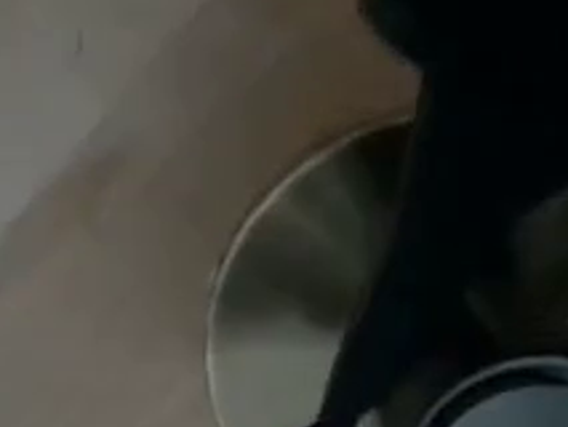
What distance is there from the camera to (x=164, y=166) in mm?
185

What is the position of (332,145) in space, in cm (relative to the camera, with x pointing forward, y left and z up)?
(18.4, -1.1, 1.4)

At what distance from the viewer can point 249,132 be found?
0.604 feet

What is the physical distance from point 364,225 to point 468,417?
0.073 m

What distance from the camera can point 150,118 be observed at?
18.4 cm

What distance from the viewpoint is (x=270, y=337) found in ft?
0.625

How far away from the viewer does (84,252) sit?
0.188 m

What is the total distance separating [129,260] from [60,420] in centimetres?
3.7

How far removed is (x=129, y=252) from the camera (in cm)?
18.8

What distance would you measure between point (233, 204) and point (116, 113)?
0.090 feet

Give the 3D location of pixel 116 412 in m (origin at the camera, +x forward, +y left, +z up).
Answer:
(0.193, 0.034, -0.042)

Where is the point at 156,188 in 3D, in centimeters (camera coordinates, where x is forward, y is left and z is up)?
(18.6, 2.4, 0.5)

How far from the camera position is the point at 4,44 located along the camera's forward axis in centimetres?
18.2

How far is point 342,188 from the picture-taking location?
0.186 metres

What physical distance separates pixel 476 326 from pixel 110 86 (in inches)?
3.57

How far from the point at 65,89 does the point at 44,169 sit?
0.016m

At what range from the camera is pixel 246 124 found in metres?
0.184
